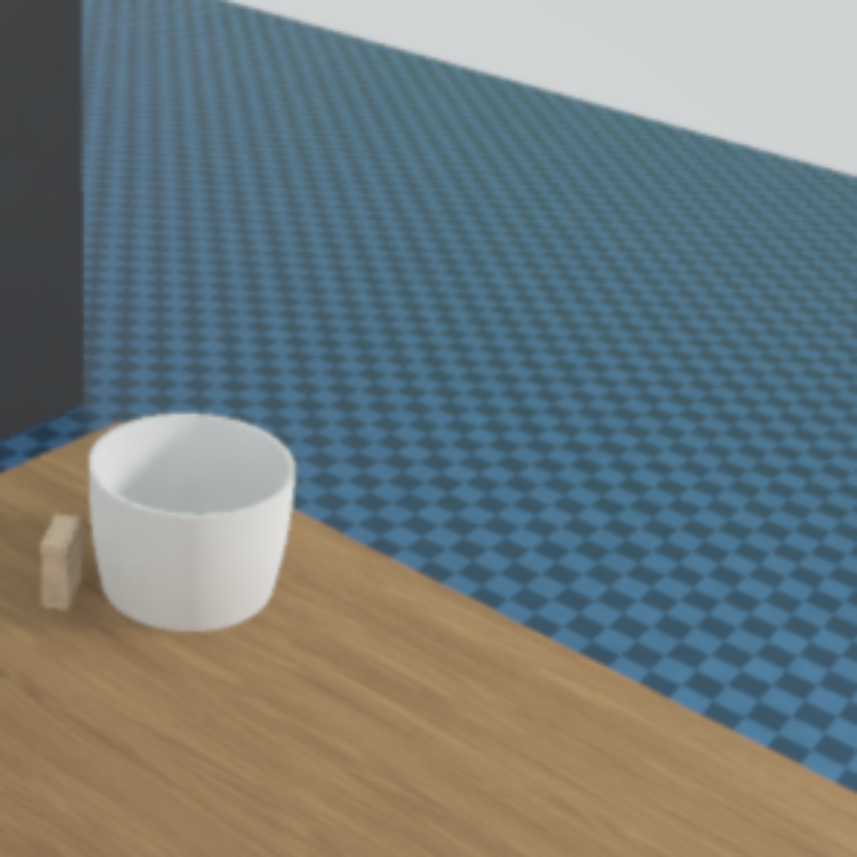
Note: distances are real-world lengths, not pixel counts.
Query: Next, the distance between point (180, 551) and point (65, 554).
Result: Approx. 3.8 in.
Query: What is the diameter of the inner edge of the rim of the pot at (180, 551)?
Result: Approx. 6.0 in.
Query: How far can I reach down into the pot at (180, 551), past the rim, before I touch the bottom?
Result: Approx. 4.1 in.
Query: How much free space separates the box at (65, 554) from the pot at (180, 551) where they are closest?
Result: Approx. 0.3 in.
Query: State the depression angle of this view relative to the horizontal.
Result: Approx. 28 deg.
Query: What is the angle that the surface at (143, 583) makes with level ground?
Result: Approx. 83 deg.
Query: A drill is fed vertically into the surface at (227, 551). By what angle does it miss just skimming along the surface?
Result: Approx. 3 deg.
